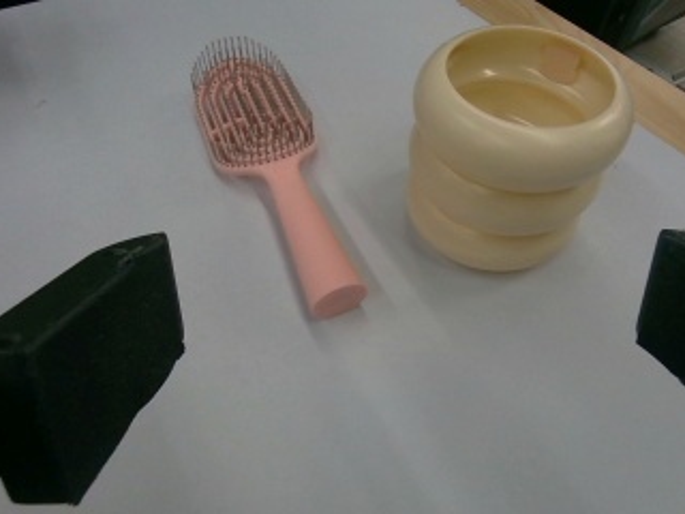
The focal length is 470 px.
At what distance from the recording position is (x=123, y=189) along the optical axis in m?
0.311

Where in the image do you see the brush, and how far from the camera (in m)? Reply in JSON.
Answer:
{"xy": [272, 161], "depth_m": 0.295}

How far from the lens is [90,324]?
0.213 ft

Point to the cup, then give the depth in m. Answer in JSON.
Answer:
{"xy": [516, 146], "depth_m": 0.190}

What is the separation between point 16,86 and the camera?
376mm

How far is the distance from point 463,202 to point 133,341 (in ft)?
0.599

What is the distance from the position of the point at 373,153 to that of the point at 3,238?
23.4cm

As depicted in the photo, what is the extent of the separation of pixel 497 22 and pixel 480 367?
0.359 meters

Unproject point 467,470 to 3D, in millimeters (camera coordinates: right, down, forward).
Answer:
(57, 96, 205)

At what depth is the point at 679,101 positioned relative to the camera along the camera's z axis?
37.6 cm

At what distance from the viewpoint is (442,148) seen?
212mm

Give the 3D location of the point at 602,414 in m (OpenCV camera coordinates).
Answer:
(0.126, 0.076, 0.215)

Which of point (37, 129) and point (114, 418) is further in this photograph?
point (37, 129)

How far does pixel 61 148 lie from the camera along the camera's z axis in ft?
1.097

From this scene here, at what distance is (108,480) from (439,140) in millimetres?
212

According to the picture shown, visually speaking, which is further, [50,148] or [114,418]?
[50,148]

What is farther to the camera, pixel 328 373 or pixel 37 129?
pixel 37 129

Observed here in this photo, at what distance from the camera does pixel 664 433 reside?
0.685ft

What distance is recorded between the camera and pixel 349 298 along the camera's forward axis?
0.241 m
